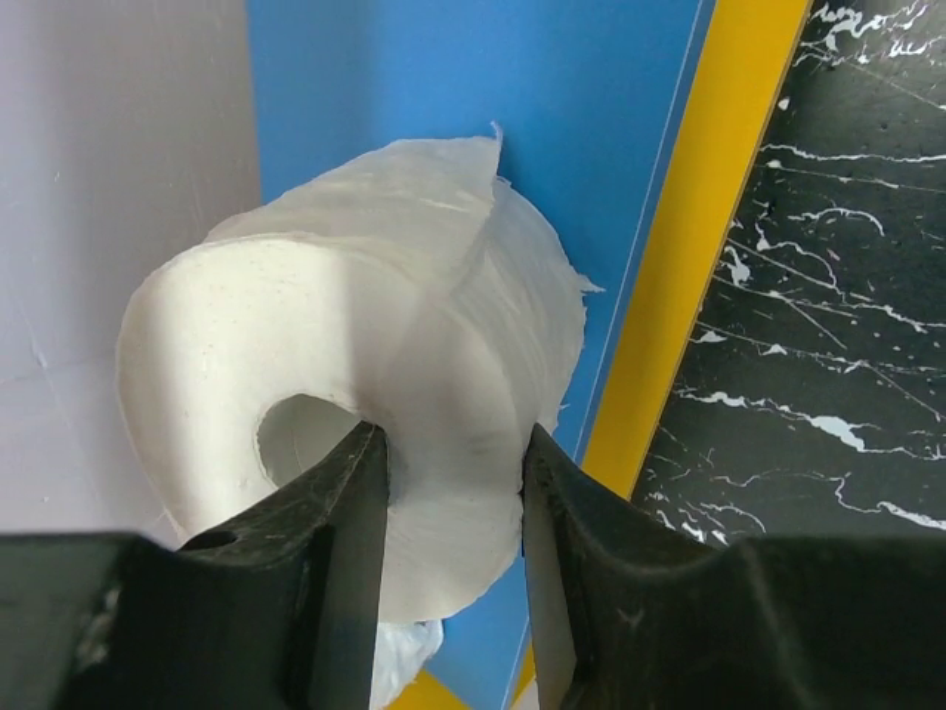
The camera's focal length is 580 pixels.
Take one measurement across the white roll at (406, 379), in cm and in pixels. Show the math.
Physical size ≈ 14.4 cm
Endpoints: (171, 513), (582, 279)
Size in the image = √((582 - 171)² + (513 - 279)²) = 473 px
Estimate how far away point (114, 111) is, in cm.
34.2
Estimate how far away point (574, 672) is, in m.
0.073
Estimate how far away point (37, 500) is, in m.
0.385
